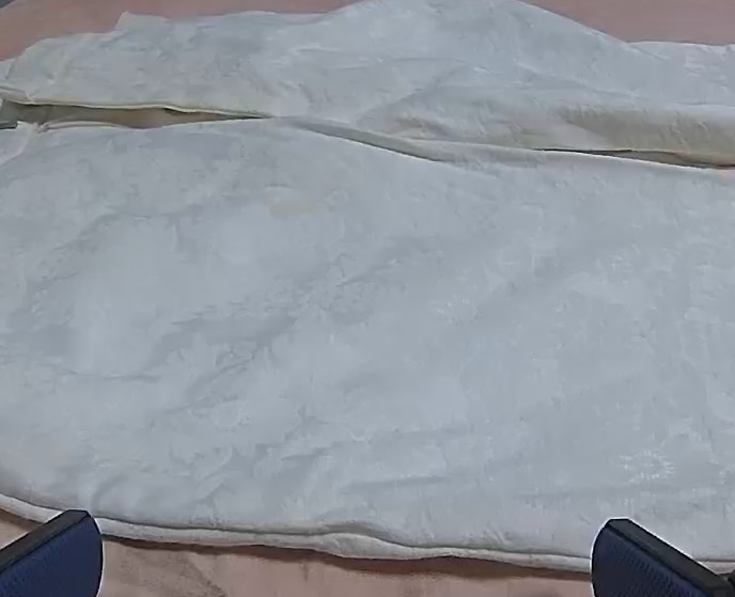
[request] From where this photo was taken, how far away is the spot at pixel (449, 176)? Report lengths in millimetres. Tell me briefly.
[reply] 309 millimetres.
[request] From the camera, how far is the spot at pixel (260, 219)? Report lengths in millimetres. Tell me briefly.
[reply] It's roughly 290 millimetres from the lens.
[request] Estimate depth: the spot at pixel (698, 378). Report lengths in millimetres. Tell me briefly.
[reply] About 212 millimetres.
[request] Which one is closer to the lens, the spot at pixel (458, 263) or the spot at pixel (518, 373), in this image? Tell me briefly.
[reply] I'd say the spot at pixel (518, 373).
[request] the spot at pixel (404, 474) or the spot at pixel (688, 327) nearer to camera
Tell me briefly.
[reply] The spot at pixel (404, 474) is in front.
